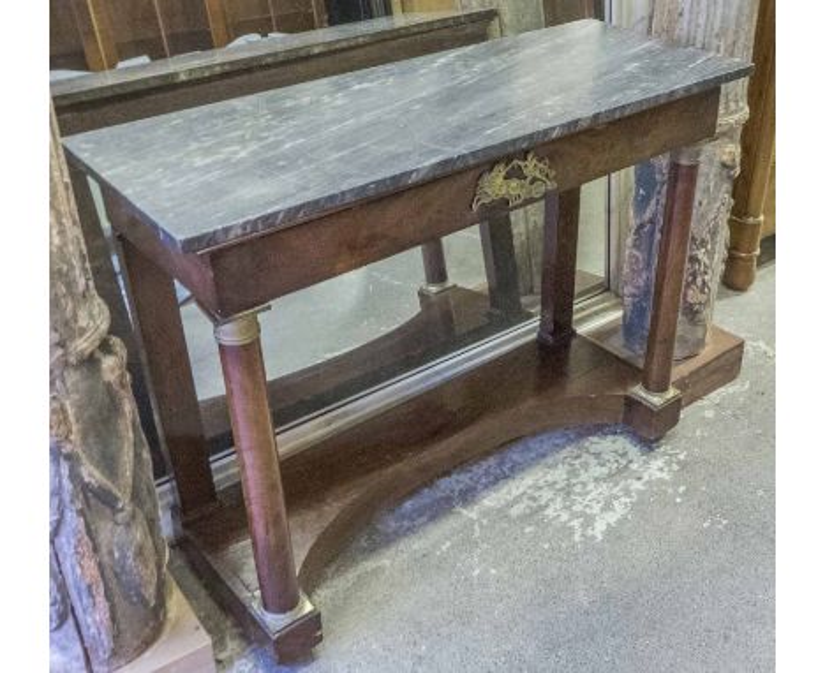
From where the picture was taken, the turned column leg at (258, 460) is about 2.20 m away.
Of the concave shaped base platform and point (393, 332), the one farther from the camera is point (393, 332).
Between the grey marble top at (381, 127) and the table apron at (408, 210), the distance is 0.19 m.
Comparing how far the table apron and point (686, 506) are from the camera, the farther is point (686, 506).
